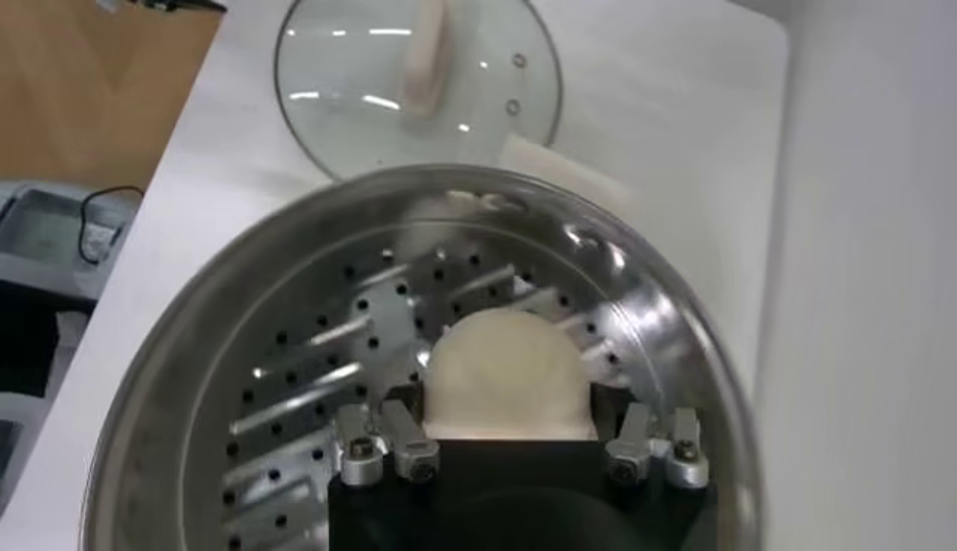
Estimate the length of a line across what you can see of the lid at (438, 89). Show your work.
Actual size ~ 28.4 cm
Edges: (277, 89), (559, 89)
Size in the image = 559 - 277 = 282 px
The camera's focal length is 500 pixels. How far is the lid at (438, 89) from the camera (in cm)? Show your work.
Distance = focal length * actual size / size in the image = 500 * 28.4 / 282 = 50.4 cm
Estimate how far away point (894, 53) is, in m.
0.45
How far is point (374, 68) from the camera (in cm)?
49.3
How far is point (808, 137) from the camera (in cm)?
53.5
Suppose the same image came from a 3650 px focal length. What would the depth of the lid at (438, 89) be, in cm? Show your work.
Distance = focal length * actual size / size in the image = 3650 * 28.4 / 282 = 367.6 cm
